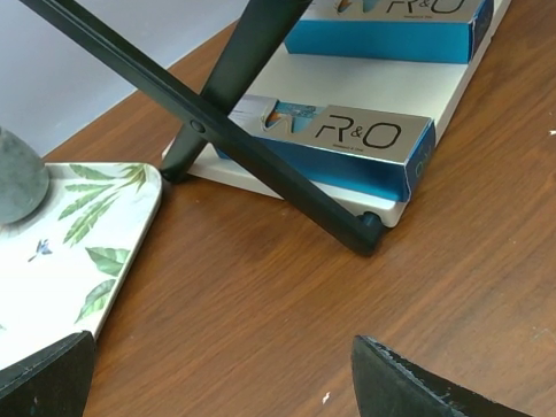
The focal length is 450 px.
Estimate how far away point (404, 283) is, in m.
0.329
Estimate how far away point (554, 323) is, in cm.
28.1
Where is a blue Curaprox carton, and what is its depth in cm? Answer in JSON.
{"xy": [372, 153], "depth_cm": 31.1}
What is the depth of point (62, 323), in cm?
41.2
